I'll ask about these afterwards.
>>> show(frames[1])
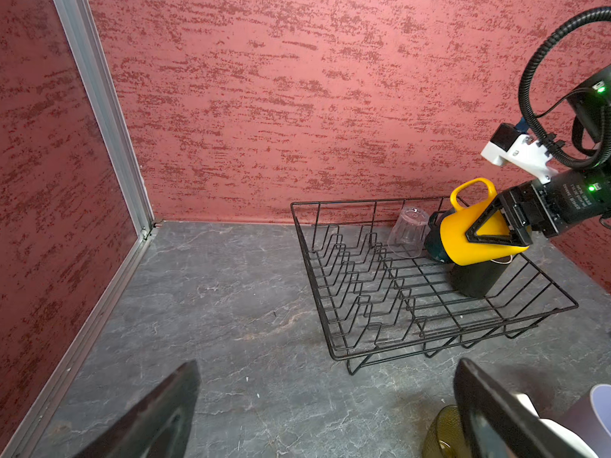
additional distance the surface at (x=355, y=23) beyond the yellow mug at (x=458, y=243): 4.0 inches
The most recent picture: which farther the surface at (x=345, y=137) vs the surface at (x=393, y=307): the surface at (x=345, y=137)
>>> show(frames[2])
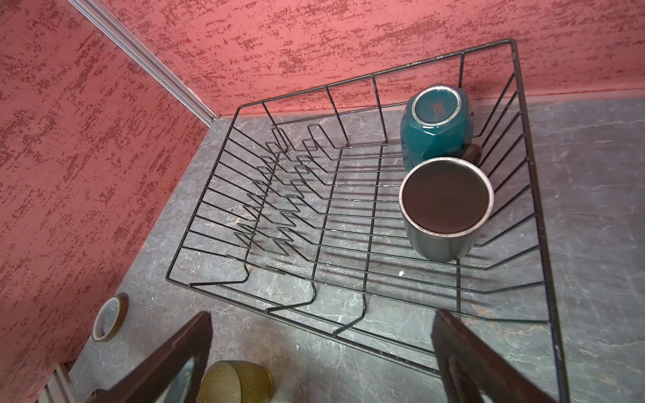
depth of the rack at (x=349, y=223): 14.9 inches
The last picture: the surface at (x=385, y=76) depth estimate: 16.5 inches
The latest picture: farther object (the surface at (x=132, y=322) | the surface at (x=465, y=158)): the surface at (x=132, y=322)
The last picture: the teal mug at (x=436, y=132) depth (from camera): 9.3 inches
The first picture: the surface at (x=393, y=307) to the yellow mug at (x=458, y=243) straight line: 8.0 inches
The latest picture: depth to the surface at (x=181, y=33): 19.9 inches
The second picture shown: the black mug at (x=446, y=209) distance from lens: 8.4 inches
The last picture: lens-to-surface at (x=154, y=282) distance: 21.0 inches
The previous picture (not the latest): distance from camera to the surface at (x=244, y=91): 20.9 inches
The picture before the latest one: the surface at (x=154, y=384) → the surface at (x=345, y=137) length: 21.7 inches
